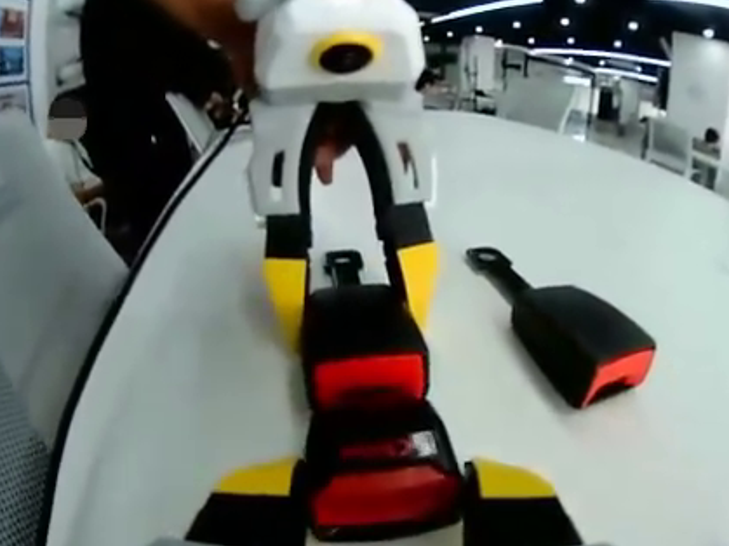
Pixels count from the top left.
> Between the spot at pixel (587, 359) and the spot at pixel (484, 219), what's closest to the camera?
The spot at pixel (587, 359).
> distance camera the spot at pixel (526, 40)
Approx. 468.2 cm.
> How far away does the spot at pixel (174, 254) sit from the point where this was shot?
Approx. 29.8 cm.
